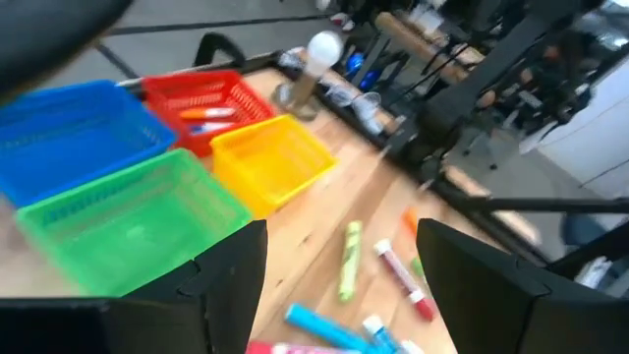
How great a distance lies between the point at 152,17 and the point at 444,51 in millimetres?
2090

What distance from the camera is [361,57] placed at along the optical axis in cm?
235.2

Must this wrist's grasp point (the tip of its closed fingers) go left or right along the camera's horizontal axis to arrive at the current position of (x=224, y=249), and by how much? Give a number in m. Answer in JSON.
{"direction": "left", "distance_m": 0.033}

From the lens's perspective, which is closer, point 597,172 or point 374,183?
point 374,183

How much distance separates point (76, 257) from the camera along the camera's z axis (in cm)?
27.7

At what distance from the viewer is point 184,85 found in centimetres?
44.6

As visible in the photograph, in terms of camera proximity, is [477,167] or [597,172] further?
[597,172]

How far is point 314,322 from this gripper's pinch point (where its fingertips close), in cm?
25.2

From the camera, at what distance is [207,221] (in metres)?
0.352

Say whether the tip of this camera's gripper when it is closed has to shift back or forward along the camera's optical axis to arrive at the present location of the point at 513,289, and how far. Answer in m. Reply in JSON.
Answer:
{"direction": "back", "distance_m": 0.047}

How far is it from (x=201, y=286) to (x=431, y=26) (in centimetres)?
225.4

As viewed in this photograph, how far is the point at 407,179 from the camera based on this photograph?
64.6 centimetres

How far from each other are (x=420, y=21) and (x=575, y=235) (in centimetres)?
152.9

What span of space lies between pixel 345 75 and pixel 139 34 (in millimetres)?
1469

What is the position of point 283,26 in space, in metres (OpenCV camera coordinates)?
(-0.362, -1.693, 3.483)

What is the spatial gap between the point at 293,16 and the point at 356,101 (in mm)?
3628

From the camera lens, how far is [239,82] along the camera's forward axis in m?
0.501

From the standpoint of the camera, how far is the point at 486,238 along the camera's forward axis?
2.079 ft

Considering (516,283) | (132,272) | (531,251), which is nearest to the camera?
(516,283)

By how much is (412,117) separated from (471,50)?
4.489ft

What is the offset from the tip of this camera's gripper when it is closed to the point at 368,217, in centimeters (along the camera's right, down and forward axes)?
(7.2, 4.1, 39.9)

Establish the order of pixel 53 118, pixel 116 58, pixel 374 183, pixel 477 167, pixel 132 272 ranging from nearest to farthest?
1. pixel 132 272
2. pixel 53 118
3. pixel 374 183
4. pixel 116 58
5. pixel 477 167

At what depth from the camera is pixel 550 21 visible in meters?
0.494

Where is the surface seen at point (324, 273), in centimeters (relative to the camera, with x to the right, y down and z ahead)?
(1.0, 11.6, 39.5)

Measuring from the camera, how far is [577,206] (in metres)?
0.544

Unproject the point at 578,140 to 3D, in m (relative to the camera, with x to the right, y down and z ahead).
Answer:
(2.877, -0.440, 3.456)

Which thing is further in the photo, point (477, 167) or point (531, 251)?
point (477, 167)
